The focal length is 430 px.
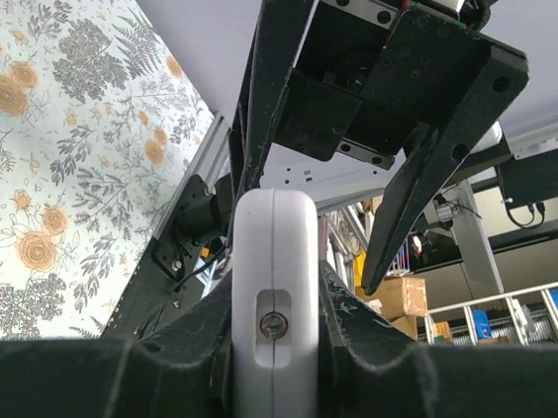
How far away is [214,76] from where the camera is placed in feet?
2.753

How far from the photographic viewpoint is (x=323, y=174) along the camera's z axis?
565mm

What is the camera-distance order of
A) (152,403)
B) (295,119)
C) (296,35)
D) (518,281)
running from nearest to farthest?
(152,403) → (296,35) → (295,119) → (518,281)

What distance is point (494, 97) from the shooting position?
180 millimetres

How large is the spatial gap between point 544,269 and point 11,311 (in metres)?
4.779

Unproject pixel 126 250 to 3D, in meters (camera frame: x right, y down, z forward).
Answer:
(-0.191, 0.052, 0.537)

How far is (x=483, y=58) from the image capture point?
17.9 cm

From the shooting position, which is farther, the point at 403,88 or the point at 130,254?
the point at 130,254

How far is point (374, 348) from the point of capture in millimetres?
79

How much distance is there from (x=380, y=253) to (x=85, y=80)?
51.6cm

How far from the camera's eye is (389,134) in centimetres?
23.7

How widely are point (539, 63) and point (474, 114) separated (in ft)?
2.324

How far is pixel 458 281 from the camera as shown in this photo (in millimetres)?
4307

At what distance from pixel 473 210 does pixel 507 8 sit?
0.476 meters

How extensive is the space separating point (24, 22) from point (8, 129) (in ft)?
0.505

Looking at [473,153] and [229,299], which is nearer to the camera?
[229,299]

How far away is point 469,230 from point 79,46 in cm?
93.7

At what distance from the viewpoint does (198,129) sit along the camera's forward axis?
789 millimetres

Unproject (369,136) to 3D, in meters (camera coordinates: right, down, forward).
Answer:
(0.052, -0.041, 0.242)

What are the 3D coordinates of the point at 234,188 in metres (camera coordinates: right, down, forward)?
(-0.023, -0.011, 0.227)

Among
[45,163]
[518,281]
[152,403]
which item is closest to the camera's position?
[152,403]

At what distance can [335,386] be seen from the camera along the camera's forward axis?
0.266ft

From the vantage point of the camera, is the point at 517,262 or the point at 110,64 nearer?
the point at 110,64
